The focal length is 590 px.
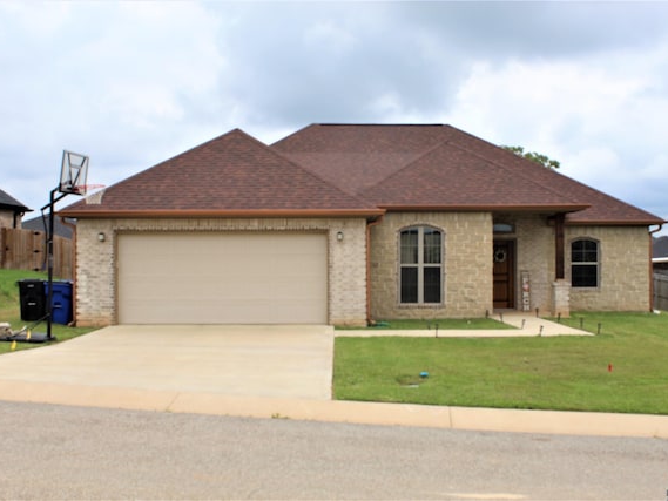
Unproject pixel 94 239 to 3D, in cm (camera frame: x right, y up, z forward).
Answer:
(-583, 26, 1437)

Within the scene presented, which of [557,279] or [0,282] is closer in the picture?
[557,279]

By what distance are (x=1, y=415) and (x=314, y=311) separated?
8.51 m

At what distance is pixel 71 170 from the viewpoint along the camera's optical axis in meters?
11.8

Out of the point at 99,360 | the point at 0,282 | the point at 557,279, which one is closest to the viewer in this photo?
the point at 99,360

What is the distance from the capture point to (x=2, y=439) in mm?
5688

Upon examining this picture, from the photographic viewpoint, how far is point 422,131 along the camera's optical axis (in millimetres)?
21899

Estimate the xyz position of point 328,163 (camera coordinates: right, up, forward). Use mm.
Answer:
(-194, 2915, 19647)

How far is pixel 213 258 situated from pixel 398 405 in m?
8.55

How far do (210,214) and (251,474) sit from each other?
9930 millimetres

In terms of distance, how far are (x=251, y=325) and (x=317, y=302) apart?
170 centimetres

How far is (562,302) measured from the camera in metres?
16.7

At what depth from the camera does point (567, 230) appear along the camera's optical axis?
59.9 ft

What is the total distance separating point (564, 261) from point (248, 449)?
14495mm

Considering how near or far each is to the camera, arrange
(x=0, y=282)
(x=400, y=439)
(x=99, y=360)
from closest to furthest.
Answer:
(x=400, y=439)
(x=99, y=360)
(x=0, y=282)

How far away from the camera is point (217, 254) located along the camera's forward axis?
1453cm

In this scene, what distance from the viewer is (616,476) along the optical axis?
482 centimetres

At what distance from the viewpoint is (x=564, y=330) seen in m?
13.6

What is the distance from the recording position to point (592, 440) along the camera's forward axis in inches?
231

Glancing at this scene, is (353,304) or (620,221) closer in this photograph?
(353,304)

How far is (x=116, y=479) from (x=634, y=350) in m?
9.79

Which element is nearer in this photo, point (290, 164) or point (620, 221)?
point (290, 164)

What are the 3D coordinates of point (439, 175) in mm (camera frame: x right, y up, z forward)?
(3120, 2218, 17230)
